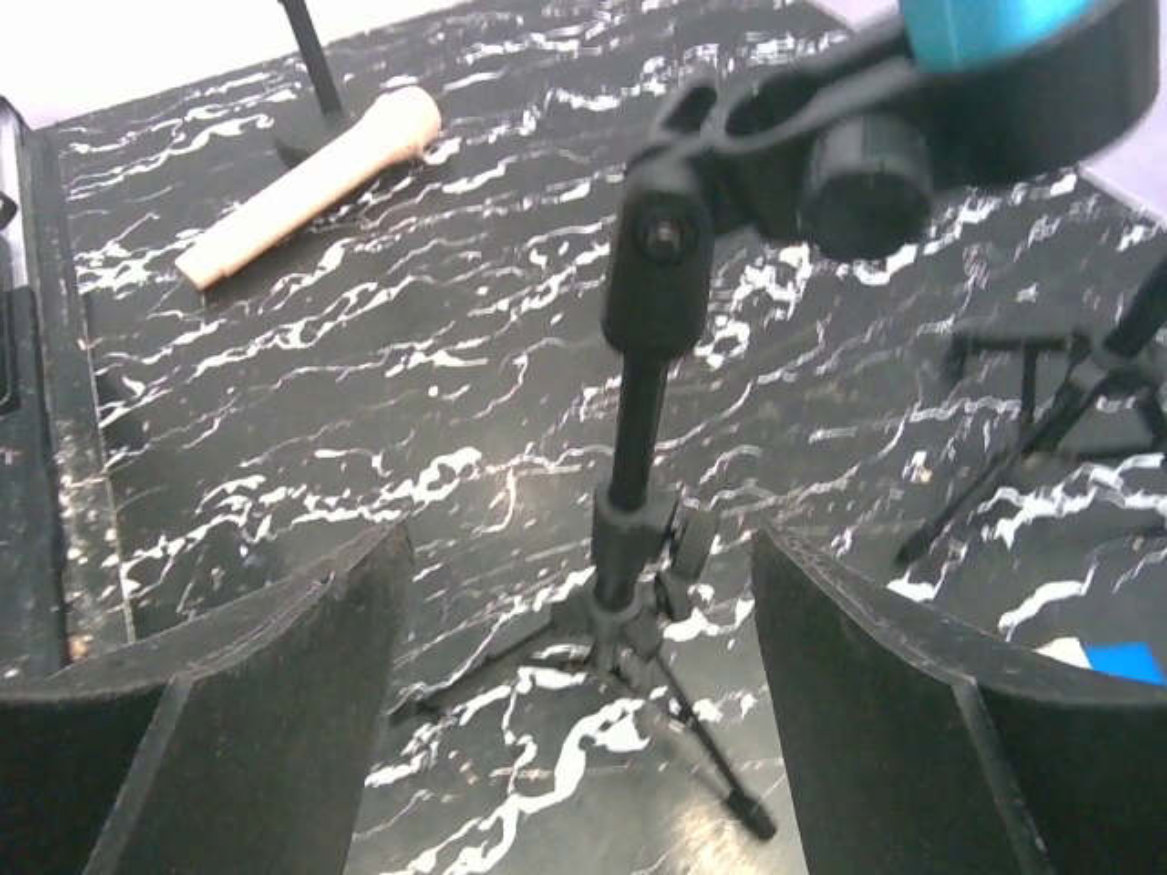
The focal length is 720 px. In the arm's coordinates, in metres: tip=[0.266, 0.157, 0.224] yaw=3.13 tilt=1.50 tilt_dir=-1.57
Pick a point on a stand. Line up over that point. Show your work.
Stand: at (1113, 365)
Where the gripper would land: (603, 767)
Offset right in the picture ≈ 0.225 m
Offset up in the picture ≈ 0.139 m
Picture right, in the arm's axes = (cos(yaw), sin(yaw)) = (cos(3.13), sin(3.13)) = (-1.000, 0.012)
Picture up, in the arm's axes = (-sin(yaw), cos(yaw)) = (-0.012, -1.000)
Move = offset right × picture right + offset up × picture up = 0.225 × (-1.000, 0.012) + 0.139 × (-0.012, -1.000) = (-0.227, -0.136) m
Goal = tip + move = (0.266, 0.157) + (-0.227, -0.136) = (0.039, 0.021) m
Distance to move = √((-0.227)² + (-0.136)²) = 0.265 m
Lined up to begin with (within 0.02 m)? 0.265 ≥ 0.02, so no
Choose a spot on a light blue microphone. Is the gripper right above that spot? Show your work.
Light blue microphone: at (954, 35)
Where the gripper would land: (603, 767)
Offset right in the picture ≈ 0.056 m
Offset up in the picture ≈ 0.029 m
Picture right, in the arm's axes = (cos(yaw), sin(yaw)) = (cos(3.13), sin(3.13)) = (-1.000, 0.012)
Picture up, in the arm's axes = (-sin(yaw), cos(yaw)) = (-0.012, -1.000)
Move = offset right × picture right + offset up × picture up = 0.056 × (-1.000, 0.012) + 0.029 × (-0.012, -1.000) = (-0.056, -0.028) m
Goal = tip + move = (0.266, 0.157) + (-0.056, -0.028) = (0.210, 0.129) m
Distance to move = √((-0.056)² + (-0.028)²) = 0.063 m
Lined up (within 0.02 m)? 0.063 ≥ 0.02, so no
